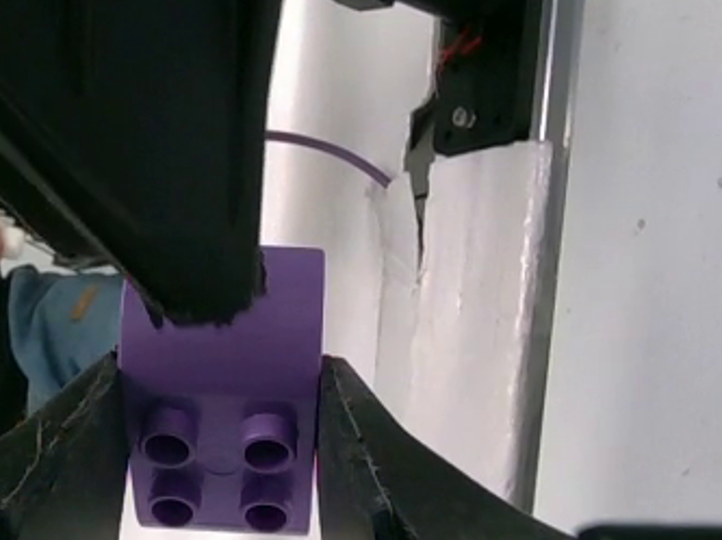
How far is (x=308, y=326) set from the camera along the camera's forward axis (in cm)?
13.1

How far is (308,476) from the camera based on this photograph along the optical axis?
140 mm

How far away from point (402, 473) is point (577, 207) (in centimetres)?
34.1

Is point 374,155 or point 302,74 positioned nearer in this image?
point 374,155

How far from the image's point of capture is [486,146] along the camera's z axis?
46.4cm

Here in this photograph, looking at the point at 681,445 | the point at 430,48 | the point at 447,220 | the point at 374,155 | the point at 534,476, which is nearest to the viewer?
the point at 681,445

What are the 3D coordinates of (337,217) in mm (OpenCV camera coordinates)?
(-18, -37, 615)

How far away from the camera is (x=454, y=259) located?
0.475 m

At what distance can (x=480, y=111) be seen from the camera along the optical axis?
18.54 inches

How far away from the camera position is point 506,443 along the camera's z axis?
416 millimetres

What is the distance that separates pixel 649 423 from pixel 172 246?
11.81 inches

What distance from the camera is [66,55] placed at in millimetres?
88

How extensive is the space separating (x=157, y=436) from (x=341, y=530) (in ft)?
0.157

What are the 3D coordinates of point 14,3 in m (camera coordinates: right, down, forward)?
(-0.036, -0.028, 0.084)

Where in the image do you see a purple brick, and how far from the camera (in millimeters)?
(222, 445), 136 millimeters

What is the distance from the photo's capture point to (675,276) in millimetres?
362

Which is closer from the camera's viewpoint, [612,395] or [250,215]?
[250,215]

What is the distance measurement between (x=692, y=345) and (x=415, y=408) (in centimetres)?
17.1
